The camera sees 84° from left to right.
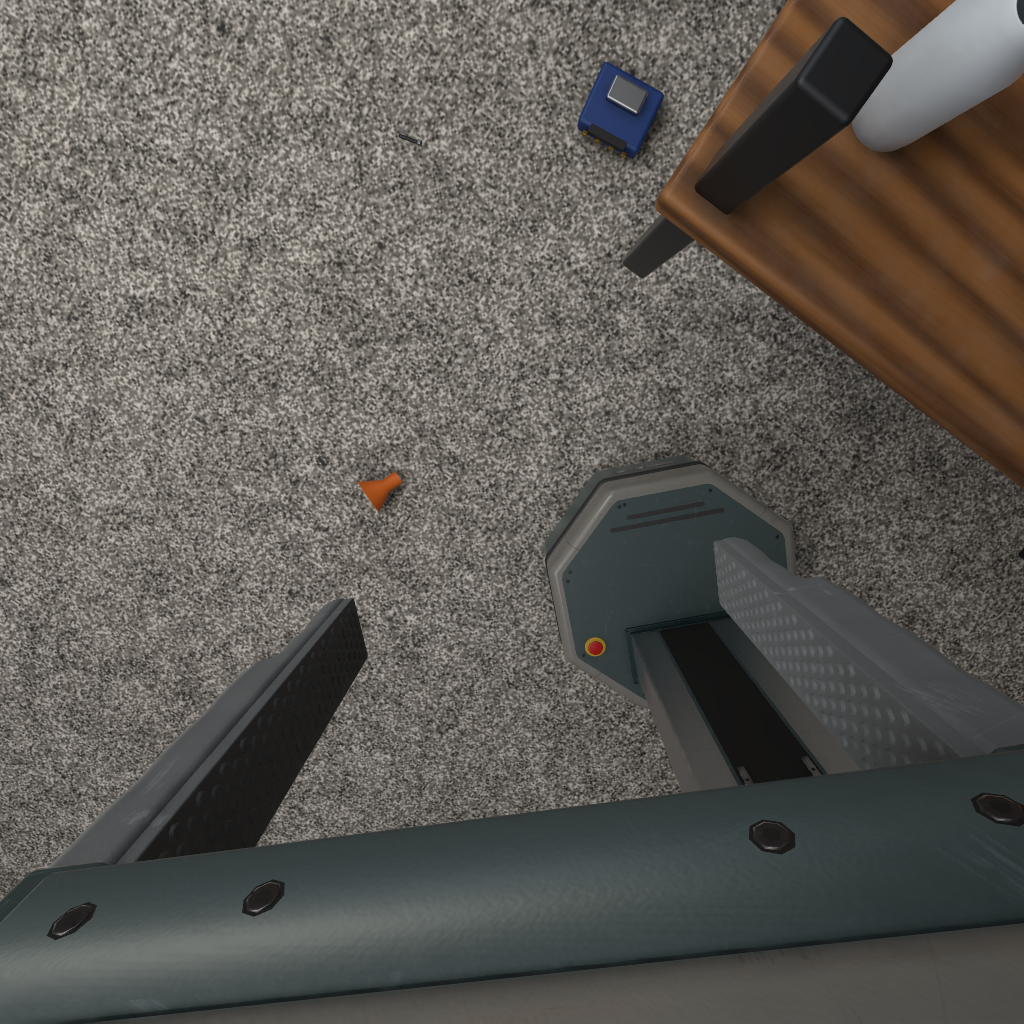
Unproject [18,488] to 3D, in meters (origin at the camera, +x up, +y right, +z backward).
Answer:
(0.062, -1.308, -1.513)

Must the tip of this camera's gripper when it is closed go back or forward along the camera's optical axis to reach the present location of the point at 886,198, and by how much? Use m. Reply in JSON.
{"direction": "forward", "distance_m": 0.409}

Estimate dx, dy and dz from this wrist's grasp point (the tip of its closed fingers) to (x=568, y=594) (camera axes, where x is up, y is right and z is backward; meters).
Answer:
(-0.154, 0.119, -1.082)

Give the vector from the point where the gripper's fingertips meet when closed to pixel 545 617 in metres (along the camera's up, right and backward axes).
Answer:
(-0.261, 0.085, -1.376)

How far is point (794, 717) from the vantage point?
0.918 metres

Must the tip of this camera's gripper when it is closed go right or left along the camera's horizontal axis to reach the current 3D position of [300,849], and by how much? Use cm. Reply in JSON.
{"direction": "left", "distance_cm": 3.5}

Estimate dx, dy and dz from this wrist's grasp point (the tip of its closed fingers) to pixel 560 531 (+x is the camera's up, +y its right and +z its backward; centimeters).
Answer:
(-1.6, 11.1, -119.3)

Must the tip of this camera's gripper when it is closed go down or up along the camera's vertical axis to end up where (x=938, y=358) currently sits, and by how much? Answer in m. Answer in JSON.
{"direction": "up", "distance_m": 0.208}

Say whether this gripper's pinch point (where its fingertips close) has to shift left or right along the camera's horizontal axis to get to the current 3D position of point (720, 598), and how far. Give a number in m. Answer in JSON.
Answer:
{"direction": "right", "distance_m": 0.064}

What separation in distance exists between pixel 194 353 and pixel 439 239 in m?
0.673

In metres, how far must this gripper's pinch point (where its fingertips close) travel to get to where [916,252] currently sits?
0.684

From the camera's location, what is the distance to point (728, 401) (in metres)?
1.436

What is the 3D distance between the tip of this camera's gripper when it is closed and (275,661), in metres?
0.088

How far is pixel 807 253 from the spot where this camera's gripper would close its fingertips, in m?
0.616

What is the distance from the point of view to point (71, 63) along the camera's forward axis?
127.7cm

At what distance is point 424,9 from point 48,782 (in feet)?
7.614

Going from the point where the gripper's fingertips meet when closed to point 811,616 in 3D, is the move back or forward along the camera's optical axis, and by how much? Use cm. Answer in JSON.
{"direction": "back", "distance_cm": 7.2}

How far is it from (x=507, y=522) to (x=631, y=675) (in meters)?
0.494

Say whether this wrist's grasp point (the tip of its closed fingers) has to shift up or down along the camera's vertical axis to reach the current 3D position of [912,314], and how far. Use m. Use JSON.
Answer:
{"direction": "up", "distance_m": 0.254}

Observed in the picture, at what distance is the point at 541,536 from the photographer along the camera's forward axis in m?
1.526
